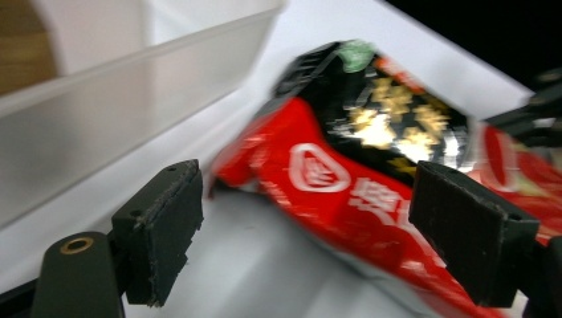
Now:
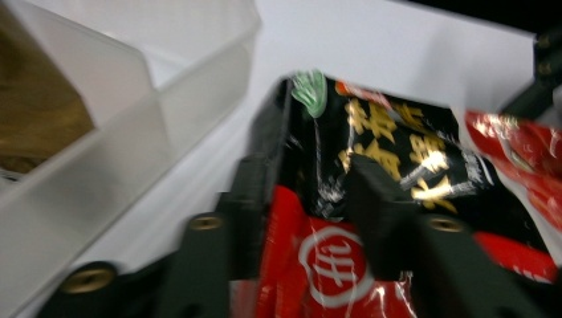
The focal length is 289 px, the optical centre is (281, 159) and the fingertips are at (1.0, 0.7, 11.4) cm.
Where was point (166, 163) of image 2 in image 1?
[142, 135]
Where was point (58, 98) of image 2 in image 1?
[13, 24]
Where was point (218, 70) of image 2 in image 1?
[228, 44]
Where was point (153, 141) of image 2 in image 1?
[133, 105]
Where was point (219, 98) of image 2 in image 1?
[221, 75]
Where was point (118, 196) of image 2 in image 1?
[73, 164]
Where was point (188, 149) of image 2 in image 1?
[172, 124]
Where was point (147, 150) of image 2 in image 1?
[123, 115]
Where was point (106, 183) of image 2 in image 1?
[61, 145]
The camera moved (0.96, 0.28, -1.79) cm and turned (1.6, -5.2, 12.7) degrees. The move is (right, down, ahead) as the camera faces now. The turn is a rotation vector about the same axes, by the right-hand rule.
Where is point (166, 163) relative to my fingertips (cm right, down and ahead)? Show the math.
Match in image 1: (142, 135)
Lens distortion: small
Corrected for the turn = (142, 135) rotated by (-1.6, 5.2, -12.7) degrees = (172, 171)
Parallax in y = 171 - 163 = 8 px, too small to triangulate
Depth by eye: about 14.1 cm
Right of the camera = (x - centre x) * depth / focal length = (166 - 281) * 14.1 / 289 = -5.6 cm
Down from the camera = (y - centre y) * depth / focal length = (163 - 159) * 14.1 / 289 = 0.2 cm
Offset = (right, down, depth) - fingertips = (-5.6, 0.2, 14.1) - (1.0, 0.7, 11.4) = (-6.6, -0.5, 2.7) cm
Is that point where the fingertips would close? no
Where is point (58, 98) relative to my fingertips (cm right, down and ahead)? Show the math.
Match in image 1: (13, 24)
Lens distortion: small
Corrected for the turn = (13, 24) rotated by (-1.6, 5.2, -12.7) degrees = (41, 97)
Parallax in x = 41 - 58 = -17 px
Pixels from centre = 41 - 281 = -240 px
Depth = (focal length * move right - pixels from centre * move ahead) / parallax = (289 * 0.96 - (-240) * (-1.79)) / (-17) = (277.44 - 429.6) / (-17) = -152.16 / (-17) = 9.0 cm
Right of the camera = (x - centre x) * depth / focal length = (58 - 281) * 9.0 / 289 = -6.9 cm
Down from the camera = (y - centre y) * depth / focal length = (98 - 159) * 9.0 / 289 = -1.9 cm
Offset = (right, down, depth) - fingertips = (-6.9, -1.9, 9.0) - (1.0, 0.7, 11.4) = (-7.9, -2.6, -2.4) cm
Is that point where the fingertips would close? no
